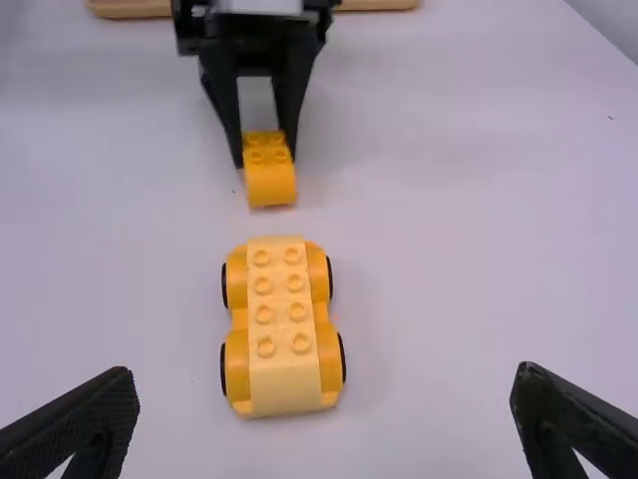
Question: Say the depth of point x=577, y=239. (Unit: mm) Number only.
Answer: 278

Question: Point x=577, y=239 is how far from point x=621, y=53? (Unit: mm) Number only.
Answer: 306

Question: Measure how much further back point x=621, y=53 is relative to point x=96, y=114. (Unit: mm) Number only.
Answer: 115

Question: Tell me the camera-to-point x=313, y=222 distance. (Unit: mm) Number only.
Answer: 272

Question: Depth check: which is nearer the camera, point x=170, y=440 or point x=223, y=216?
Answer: point x=170, y=440

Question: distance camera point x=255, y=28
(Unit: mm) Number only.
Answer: 237

